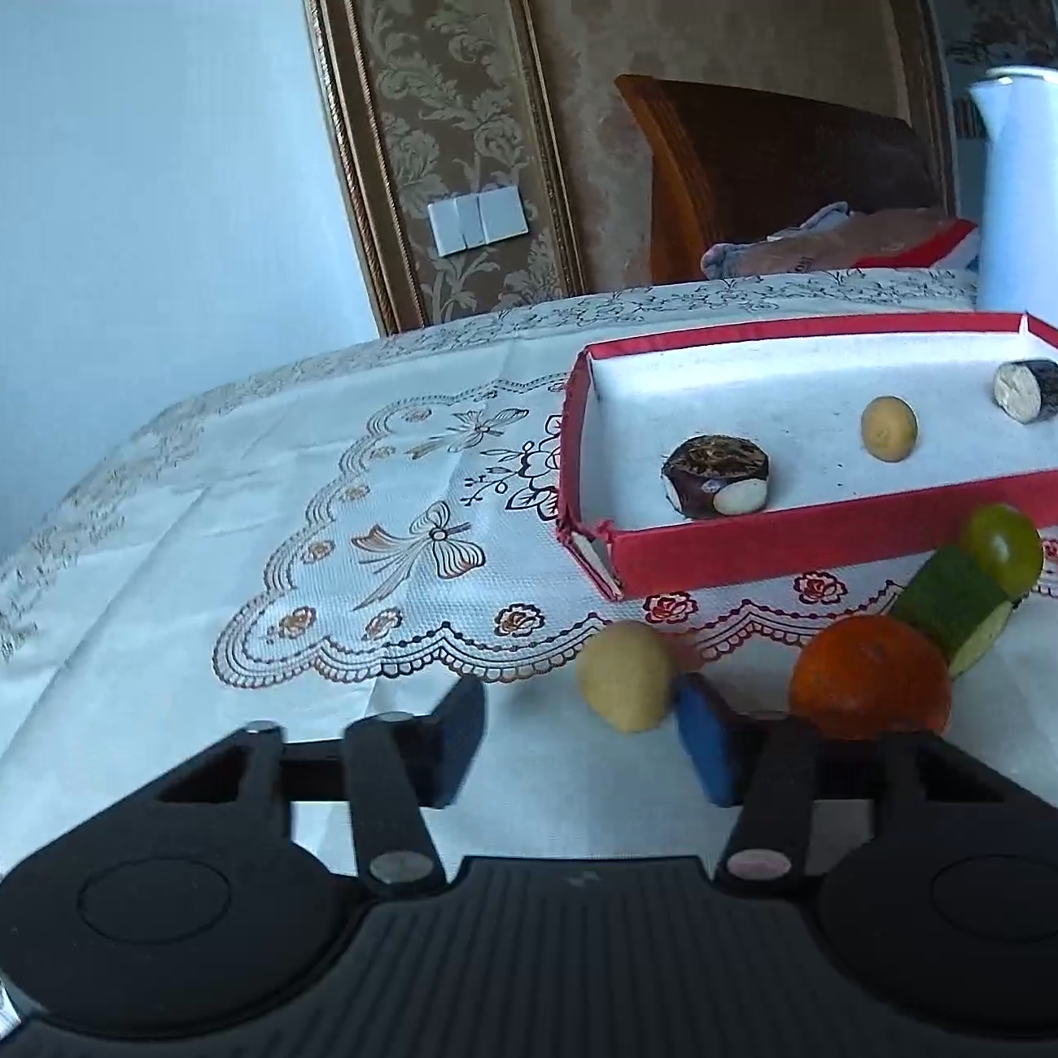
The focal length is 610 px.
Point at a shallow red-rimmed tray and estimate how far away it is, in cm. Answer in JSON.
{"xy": [793, 387], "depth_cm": 33.2}
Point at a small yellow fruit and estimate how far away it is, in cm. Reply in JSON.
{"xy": [888, 427], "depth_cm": 24.3}
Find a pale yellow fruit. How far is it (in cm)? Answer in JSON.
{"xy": [626, 670], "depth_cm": 15.5}
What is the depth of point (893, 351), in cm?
33.5
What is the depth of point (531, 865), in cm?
6.0
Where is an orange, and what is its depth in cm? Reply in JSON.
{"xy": [865, 677], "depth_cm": 13.0}
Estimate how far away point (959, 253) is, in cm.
125.5
